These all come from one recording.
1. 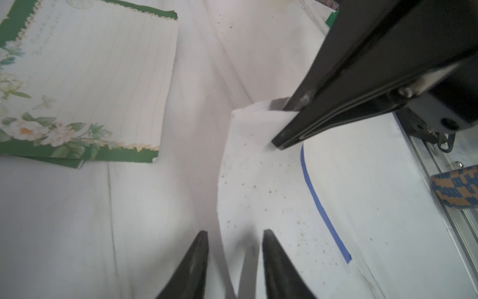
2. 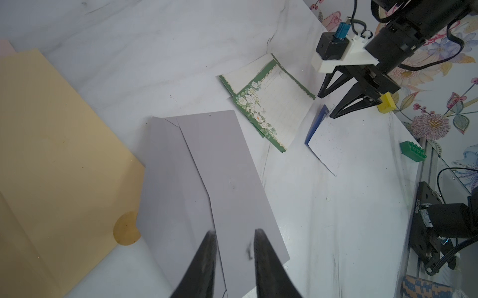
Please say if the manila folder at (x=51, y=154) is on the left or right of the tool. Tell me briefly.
Left.
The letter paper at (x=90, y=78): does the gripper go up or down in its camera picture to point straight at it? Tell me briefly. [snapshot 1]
Direction: up.
